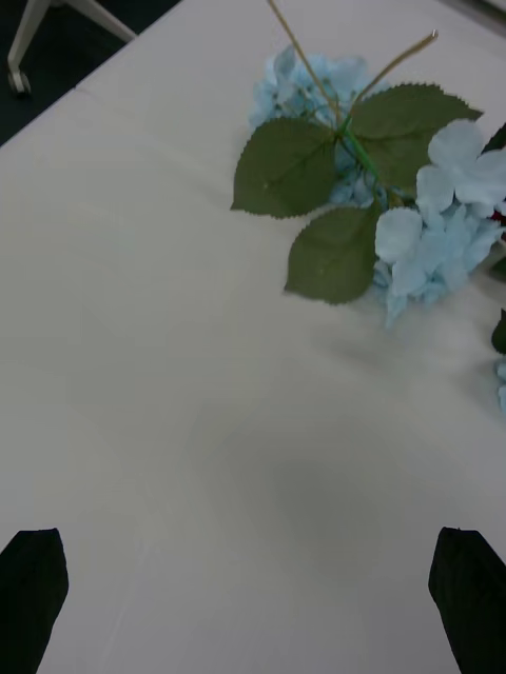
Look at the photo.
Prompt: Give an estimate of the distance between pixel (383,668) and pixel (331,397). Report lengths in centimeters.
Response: 18.3

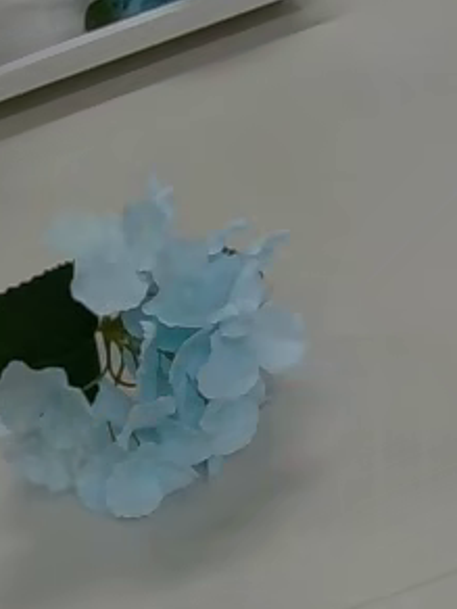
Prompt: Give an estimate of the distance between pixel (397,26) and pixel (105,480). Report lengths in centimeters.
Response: 43.3

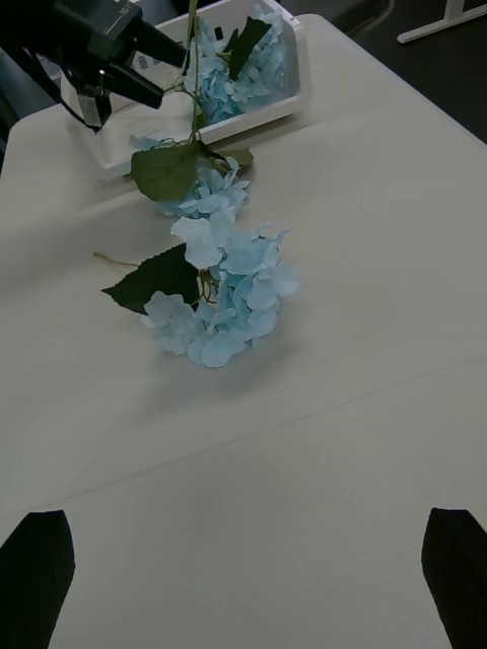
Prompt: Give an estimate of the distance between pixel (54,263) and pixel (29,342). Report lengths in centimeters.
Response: 13.5

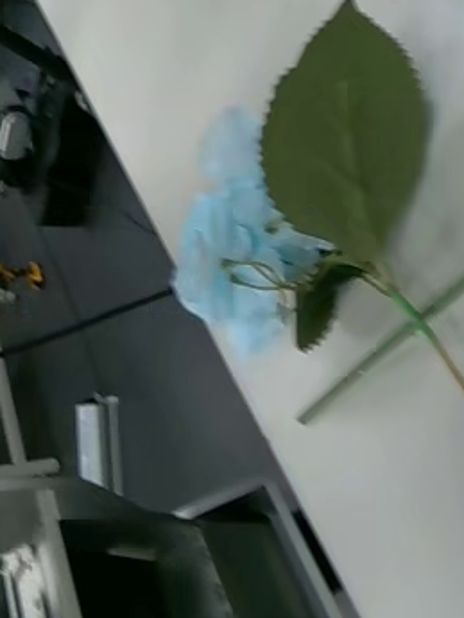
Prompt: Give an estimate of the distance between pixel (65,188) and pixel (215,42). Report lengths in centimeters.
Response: 234.3

